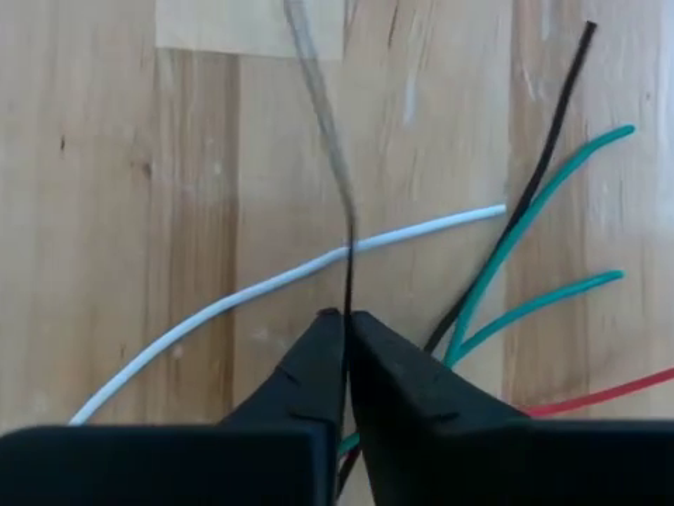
How much distance separates the camera from the spot at (666, 49)?
117 mm

I want the one farther from the camera, the spot at (523, 269) or the spot at (146, 94).
the spot at (523, 269)

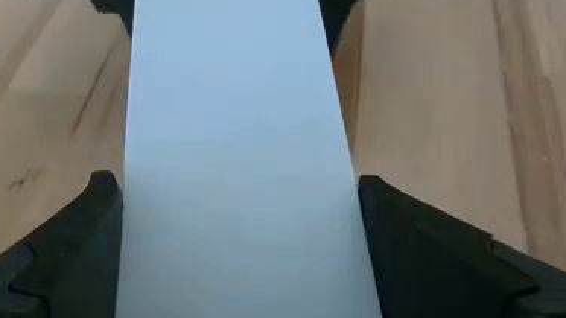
How much distance separates the camera from the spot at (203, 180)?
105 mm

I want the one farther from the camera, the spot at (441, 137) or the flat white strip @ (233, 102).
the spot at (441, 137)

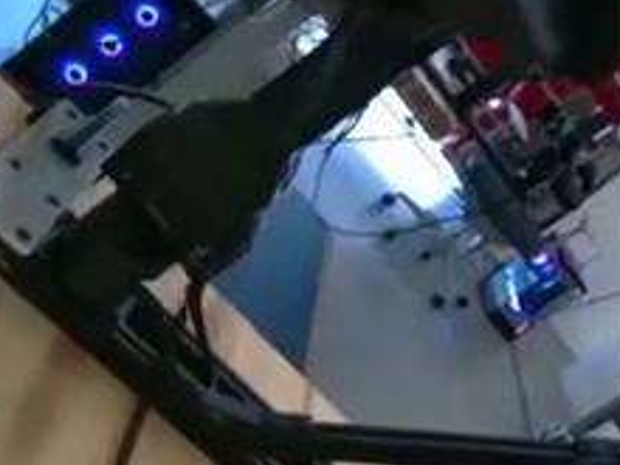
How much distance separates the camera from the spot at (525, 412)?
3950 mm

I want the one farther from the camera, the spot at (579, 376) or the spot at (460, 449).
the spot at (579, 376)

